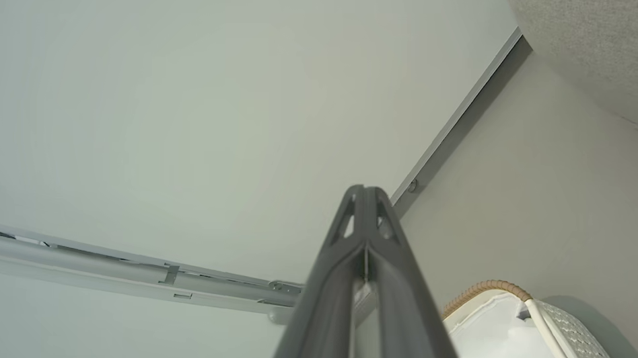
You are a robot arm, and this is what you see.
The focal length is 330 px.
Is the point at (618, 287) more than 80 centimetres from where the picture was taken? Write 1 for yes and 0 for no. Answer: 0
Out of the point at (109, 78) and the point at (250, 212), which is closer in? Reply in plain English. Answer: Of the point at (250, 212) and the point at (109, 78), the one nearer the lens is the point at (109, 78).
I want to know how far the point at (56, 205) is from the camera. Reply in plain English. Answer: The point at (56, 205) sits 71.4 centimetres from the camera.
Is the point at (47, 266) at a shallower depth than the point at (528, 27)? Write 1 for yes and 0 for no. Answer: 0
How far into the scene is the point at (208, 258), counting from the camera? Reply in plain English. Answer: The camera depth at the point at (208, 258) is 85.5 centimetres.
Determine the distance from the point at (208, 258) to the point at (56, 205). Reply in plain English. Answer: The point at (208, 258) and the point at (56, 205) are 33.1 centimetres apart.
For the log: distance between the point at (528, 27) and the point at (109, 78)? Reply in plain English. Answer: The segment joining the point at (528, 27) and the point at (109, 78) has a length of 61.7 centimetres.
